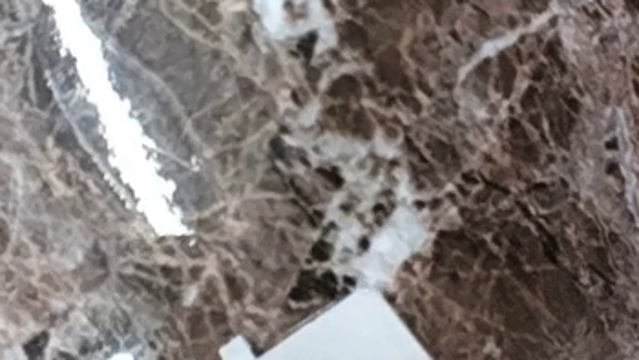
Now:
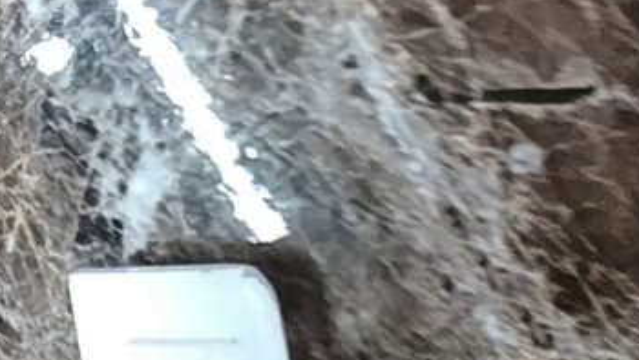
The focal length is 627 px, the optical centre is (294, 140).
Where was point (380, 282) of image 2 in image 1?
[594, 335]
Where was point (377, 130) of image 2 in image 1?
[621, 206]
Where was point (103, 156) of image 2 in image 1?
[346, 208]
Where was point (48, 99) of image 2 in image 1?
[280, 136]
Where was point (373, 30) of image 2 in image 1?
[634, 118]
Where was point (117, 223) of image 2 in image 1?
[349, 281]
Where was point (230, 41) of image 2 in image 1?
[512, 107]
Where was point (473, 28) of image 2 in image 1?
out of view
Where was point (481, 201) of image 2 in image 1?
out of view
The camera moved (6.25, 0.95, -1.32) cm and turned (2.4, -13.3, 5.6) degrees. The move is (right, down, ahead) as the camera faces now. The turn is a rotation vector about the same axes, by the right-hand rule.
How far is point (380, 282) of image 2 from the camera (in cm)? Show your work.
Same point in image 1: (594, 335)
Lens distortion: too large to triangulate
Depth by eye ≈ 9.3 cm
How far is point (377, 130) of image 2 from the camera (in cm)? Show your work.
Same point in image 1: (621, 206)
Lens distortion: too large to triangulate
Depth by eye ≈ 9.1 cm
